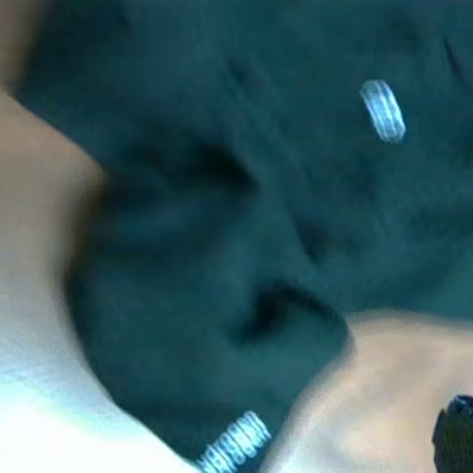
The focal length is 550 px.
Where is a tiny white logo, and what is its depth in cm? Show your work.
Location: (377, 95)
Edges: (373, 81), (396, 142)
Size in the image = √((396 − 373)² + (142 − 81)²) = 65 px
Actual size ≈ 4.2 cm
Depth = focal length × actual size / size in the image = 550 × 4.2 / 65 = 35.5 cm
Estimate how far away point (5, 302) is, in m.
0.300
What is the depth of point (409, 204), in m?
0.359
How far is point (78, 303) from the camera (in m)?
0.301
